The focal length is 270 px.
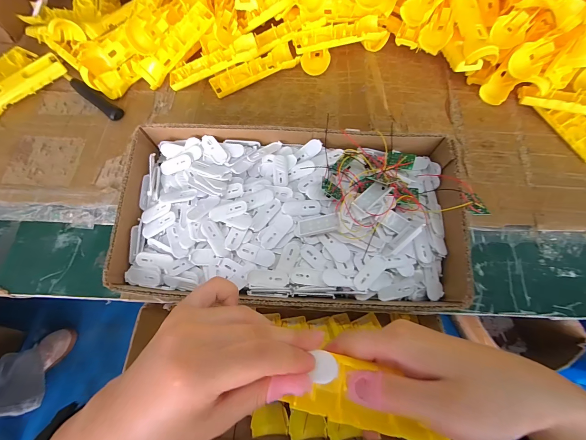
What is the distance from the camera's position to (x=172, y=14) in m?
0.497

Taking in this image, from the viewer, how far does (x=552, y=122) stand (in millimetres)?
452

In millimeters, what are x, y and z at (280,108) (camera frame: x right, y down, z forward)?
(-22, -190, 463)

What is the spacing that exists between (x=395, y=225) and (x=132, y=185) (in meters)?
0.340

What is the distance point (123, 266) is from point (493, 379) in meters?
0.374

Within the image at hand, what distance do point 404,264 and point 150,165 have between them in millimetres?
353

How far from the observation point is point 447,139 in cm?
34.2

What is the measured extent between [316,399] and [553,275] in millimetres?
408

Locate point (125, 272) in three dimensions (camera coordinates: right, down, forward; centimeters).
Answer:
(-21.0, 6.5, 33.9)

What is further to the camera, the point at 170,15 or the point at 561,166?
the point at 170,15

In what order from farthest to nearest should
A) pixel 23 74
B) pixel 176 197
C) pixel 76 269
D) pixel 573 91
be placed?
pixel 23 74 → pixel 573 91 → pixel 76 269 → pixel 176 197

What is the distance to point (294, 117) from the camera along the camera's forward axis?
454mm

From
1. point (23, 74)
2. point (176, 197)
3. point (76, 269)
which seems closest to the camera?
point (176, 197)

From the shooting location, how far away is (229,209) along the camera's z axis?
13.18 inches

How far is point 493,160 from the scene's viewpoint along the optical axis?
440mm

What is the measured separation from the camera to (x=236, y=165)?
36.5cm

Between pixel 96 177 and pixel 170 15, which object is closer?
pixel 96 177

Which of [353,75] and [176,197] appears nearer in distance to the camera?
[176,197]

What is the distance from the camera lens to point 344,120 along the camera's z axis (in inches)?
17.72

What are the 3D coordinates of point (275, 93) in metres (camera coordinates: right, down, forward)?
(-0.030, -0.221, 0.475)

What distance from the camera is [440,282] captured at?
34.2 centimetres

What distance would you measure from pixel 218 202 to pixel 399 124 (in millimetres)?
320

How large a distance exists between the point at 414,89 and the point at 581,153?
280 mm
